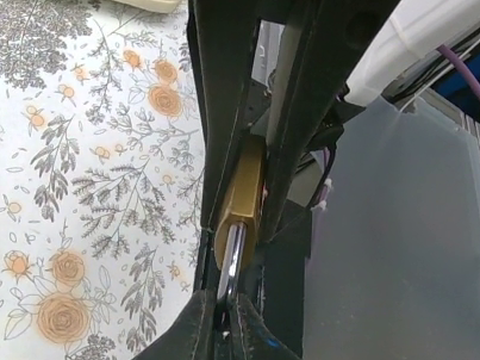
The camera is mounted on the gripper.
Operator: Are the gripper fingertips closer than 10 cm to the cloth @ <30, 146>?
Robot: no
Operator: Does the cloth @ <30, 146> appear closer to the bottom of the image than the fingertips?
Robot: no
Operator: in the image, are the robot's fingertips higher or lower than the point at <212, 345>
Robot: higher
